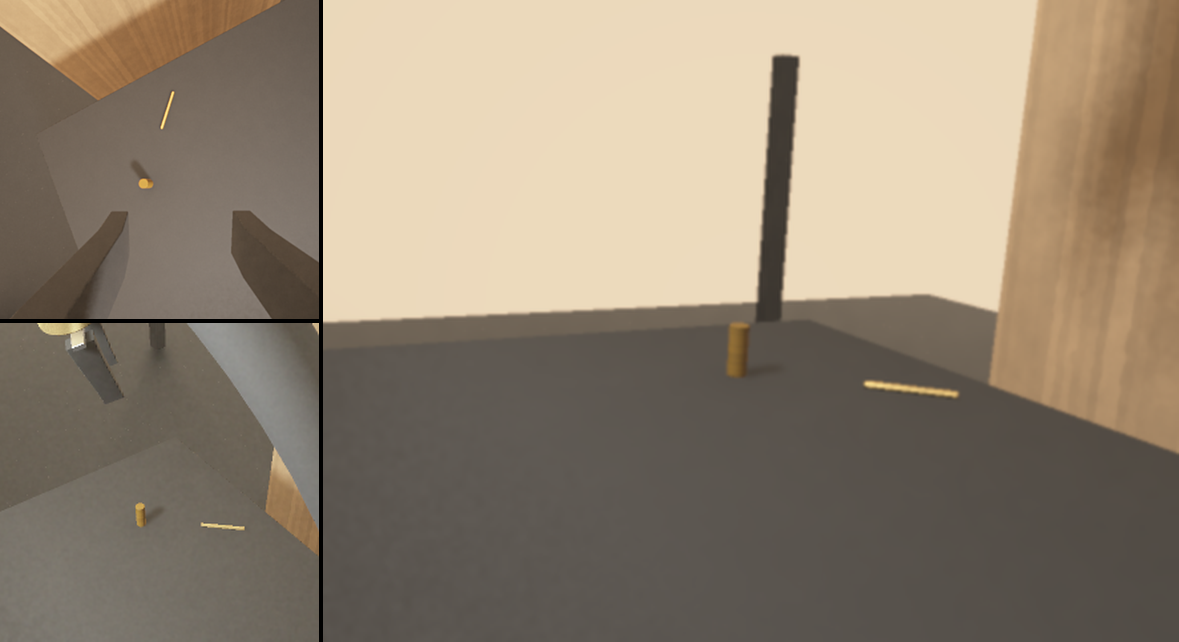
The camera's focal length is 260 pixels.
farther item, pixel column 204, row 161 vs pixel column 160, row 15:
Pixel column 160, row 15
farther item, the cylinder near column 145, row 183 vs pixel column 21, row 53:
Pixel column 21, row 53
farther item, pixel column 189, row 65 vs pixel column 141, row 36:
Pixel column 141, row 36
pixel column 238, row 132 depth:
46 centimeters
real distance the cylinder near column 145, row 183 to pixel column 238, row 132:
19 centimeters
